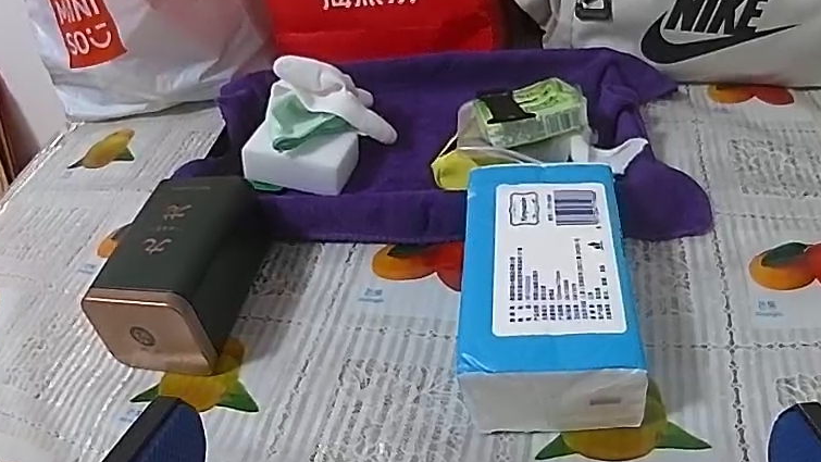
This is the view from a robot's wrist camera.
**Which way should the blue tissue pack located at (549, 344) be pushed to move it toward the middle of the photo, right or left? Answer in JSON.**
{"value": "left"}

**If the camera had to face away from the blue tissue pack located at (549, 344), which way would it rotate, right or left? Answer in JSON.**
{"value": "left"}

